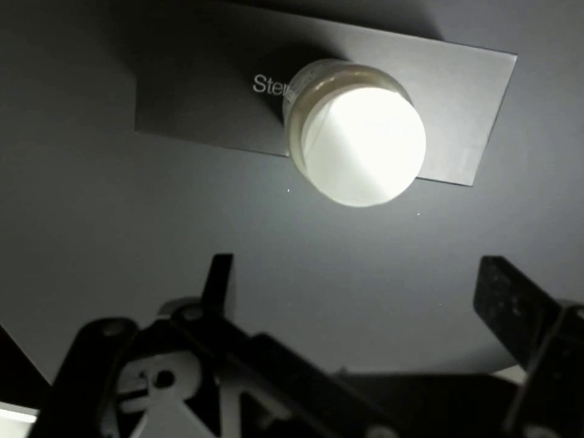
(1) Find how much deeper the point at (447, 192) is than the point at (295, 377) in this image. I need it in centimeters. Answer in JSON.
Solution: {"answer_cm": 29.6}
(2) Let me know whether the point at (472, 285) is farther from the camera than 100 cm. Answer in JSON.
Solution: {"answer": false}
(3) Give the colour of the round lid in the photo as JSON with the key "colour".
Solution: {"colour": "white"}
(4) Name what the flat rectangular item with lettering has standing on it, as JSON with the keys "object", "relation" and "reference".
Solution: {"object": "lidded container", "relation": "on", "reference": "flat rectangular item"}
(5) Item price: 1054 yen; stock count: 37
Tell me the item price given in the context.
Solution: The item price is 1054 yen.
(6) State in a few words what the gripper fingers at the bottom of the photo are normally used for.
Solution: Grasping and holding objects
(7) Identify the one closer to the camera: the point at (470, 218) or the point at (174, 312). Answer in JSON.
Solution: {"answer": "point at (174, 312)"}
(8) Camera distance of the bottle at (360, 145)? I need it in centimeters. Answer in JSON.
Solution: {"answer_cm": 14.7}
